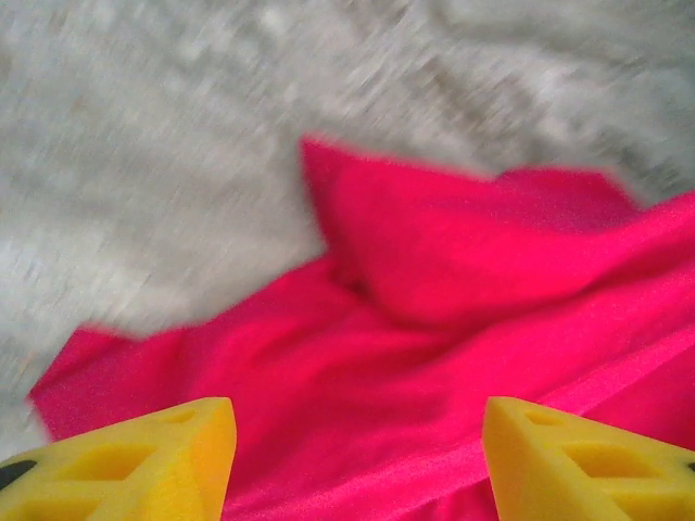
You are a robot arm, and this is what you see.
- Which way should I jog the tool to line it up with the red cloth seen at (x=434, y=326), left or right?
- Right.
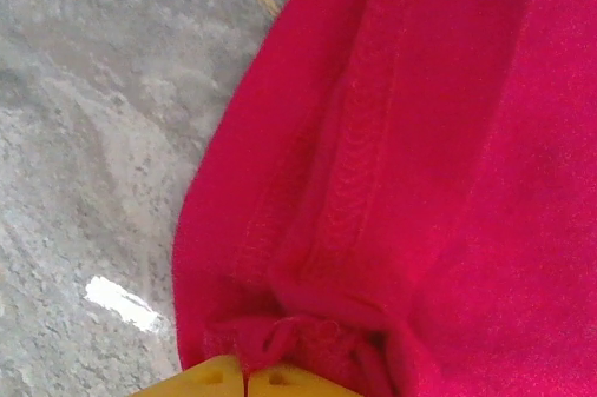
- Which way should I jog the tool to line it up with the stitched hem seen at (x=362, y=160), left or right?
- Right.
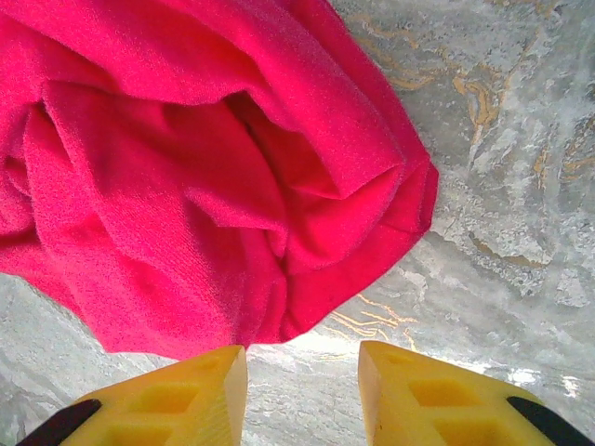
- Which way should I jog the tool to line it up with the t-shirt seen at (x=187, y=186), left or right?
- Left.
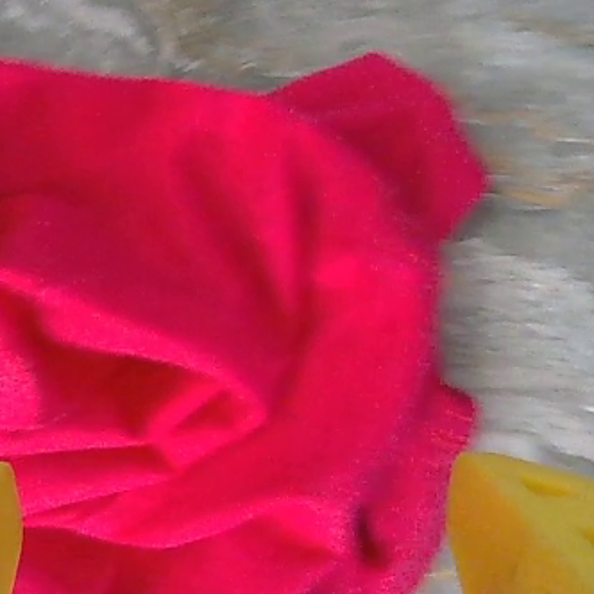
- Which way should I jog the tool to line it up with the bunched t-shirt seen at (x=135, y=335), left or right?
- Left.
